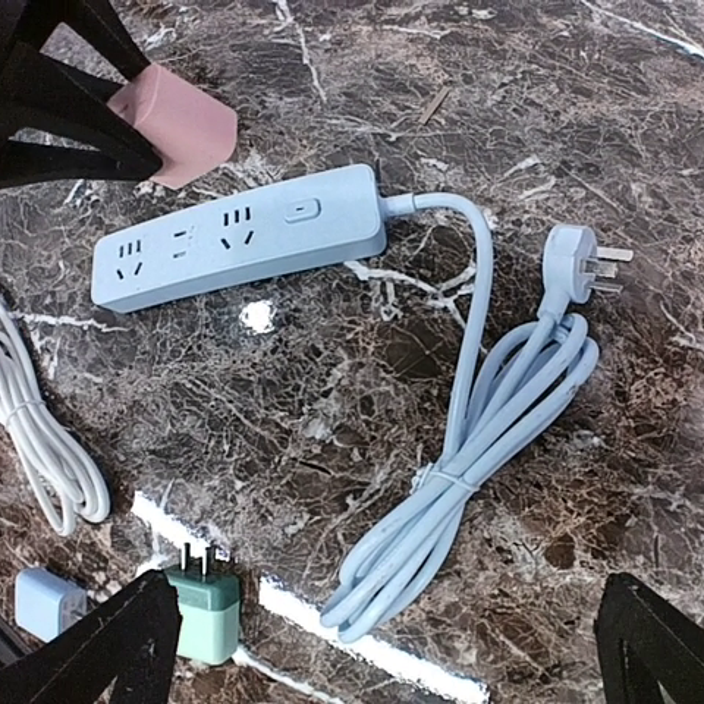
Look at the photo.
Question: If you nudge a selection box from the power strip at column 316, row 220 to the pink plug adapter at column 188, row 125 on this image using arrow keys, do you press left or right?
1) right
2) left
Answer: 2

Question: Turn the photo upside down with a half-turn. Is the pink plug adapter at column 188, row 125 then to the right or left of the power strip at column 316, row 220?
1) left
2) right
Answer: 2

Question: With one ping from a sonar on the camera, would it pick up the echo off the power strip at column 316, row 220 after the one off the pink plug adapter at column 188, row 125?
1) yes
2) no
Answer: 1

Question: Subtracting the camera distance of the power strip at column 316, row 220 from that of the pink plug adapter at column 188, row 125, is the result negative or positive?
1) negative
2) positive
Answer: 1

